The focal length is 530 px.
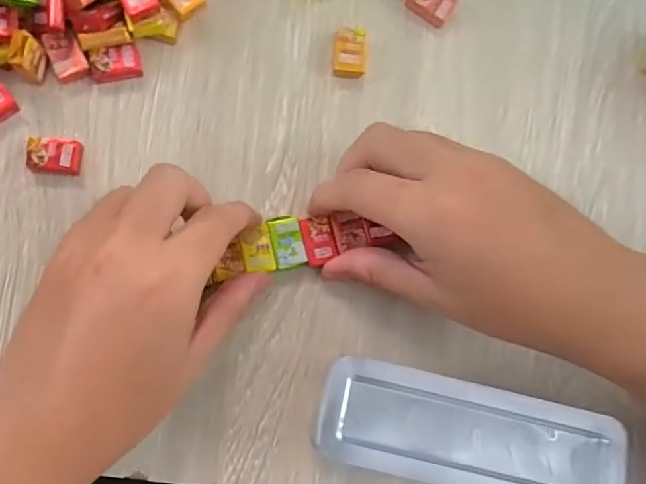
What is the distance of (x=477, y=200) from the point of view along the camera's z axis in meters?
0.233

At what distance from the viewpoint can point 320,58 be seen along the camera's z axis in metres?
0.309

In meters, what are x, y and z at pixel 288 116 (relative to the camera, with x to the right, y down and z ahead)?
(-0.020, -0.070, 0.300)

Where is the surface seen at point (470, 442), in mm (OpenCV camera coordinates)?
(71, 97, 257)

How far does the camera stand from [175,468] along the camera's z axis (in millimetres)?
260

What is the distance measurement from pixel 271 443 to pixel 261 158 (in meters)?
0.152

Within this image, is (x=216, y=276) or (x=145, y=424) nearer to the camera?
(x=145, y=424)

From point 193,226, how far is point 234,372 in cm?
8.6

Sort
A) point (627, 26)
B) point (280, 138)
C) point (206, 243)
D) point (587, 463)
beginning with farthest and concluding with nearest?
point (627, 26), point (280, 138), point (587, 463), point (206, 243)

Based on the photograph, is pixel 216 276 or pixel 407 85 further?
pixel 407 85

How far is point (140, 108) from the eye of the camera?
290mm

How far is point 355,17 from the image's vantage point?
0.317 m

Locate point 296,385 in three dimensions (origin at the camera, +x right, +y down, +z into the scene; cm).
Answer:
(-1.4, 7.5, 27.4)

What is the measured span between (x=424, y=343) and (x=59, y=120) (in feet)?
0.756

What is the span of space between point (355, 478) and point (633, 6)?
12.88 inches

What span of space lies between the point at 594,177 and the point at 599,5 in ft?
0.360

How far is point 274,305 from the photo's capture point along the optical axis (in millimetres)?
281

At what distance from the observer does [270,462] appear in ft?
0.874

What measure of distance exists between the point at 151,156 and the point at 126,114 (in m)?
0.027

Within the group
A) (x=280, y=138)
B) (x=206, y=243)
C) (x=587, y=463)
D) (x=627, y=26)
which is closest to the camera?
(x=206, y=243)

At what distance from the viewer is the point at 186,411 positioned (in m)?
0.264

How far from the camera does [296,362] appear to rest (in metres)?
0.277
